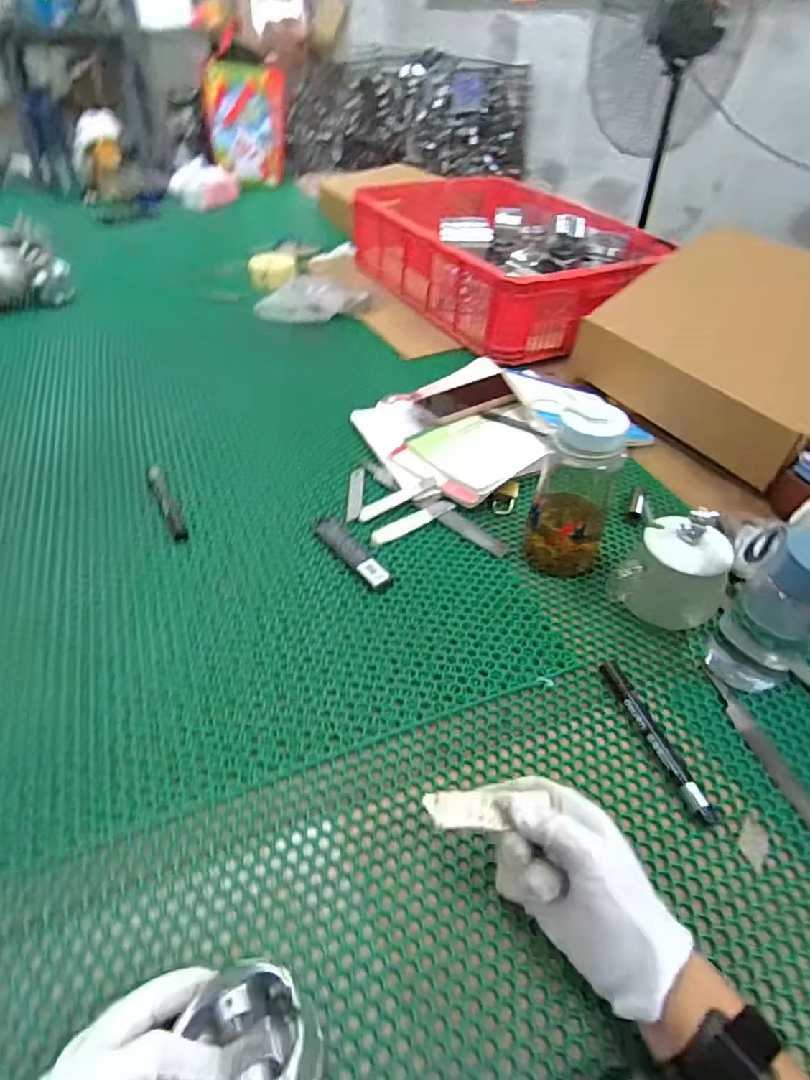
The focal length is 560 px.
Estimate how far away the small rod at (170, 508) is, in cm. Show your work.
Opposite edges: (150, 466), (185, 541)
Actual size across the view ≈ 9.8 cm
Apparent size = sqrt((185 - 150)^2 + (541 - 466)^2) = 83 px
Distance from the camera = focal length * actual size / apparent size = 560 * 9.8 / 83 = 66.1 cm
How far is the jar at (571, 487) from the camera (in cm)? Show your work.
Opposite edges: (599, 399), (548, 576)
Actual size across the view ≈ 18.7 cm
Apparent size = sqrt((599 - 548)^2 + (576 - 399)^2) = 184 px
Distance from the camera = focal length * actual size / apparent size = 560 * 18.7 / 184 = 56.9 cm
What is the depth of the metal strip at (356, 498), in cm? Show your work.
Opposite edges: (358, 468), (352, 522)
Actual size across the view ≈ 6.7 cm
Apparent size = sqrt((358 - 352)^2 + (522 - 468)^2) = 54 px
Distance from the camera = focal length * actual size / apparent size = 560 * 6.7 / 54 = 69.5 cm
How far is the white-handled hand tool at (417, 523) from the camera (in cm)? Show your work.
Opposite edges: (370, 542), (453, 503)
Actual size across the view ≈ 10.7 cm
Apparent size = sqrt((453 - 370)^2 + (542 - 503)^2) = 92 px
Distance from the camera = focal length * actual size / apparent size = 560 * 10.7 / 92 = 65.1 cm
